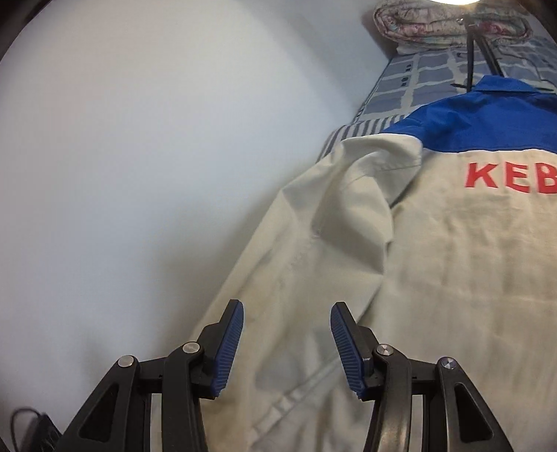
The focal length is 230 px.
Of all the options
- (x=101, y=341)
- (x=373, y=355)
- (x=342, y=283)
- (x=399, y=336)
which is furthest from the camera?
(x=101, y=341)

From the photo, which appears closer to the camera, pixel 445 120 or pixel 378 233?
pixel 378 233

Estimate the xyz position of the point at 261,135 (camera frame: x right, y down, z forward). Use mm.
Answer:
(-32, -173, 410)

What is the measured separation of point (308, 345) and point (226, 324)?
0.136m

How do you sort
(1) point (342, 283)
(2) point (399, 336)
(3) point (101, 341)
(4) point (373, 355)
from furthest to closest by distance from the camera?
(3) point (101, 341) → (1) point (342, 283) → (2) point (399, 336) → (4) point (373, 355)

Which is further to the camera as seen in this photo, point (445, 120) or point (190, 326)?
point (190, 326)

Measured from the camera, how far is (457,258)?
16.1 cm

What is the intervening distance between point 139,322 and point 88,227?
0.173 meters

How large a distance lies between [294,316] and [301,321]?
0.033 feet

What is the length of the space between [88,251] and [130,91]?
0.252m

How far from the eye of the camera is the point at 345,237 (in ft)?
0.773

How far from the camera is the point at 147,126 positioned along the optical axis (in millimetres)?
286

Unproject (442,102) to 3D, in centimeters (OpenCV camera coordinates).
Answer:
(27.9, -22.2, 27.4)

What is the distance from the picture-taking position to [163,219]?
1.049ft

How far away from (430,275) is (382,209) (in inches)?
3.70

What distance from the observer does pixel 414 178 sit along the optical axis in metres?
0.256

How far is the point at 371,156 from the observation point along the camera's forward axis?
0.253 m

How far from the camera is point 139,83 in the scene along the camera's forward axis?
26.2 cm

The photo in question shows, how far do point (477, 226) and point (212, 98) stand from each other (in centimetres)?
42.1

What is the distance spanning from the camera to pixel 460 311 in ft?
0.433

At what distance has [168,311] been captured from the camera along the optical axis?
13.01 inches

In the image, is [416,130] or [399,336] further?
[416,130]

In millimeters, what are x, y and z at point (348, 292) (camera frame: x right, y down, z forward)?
(68, 63, 207)
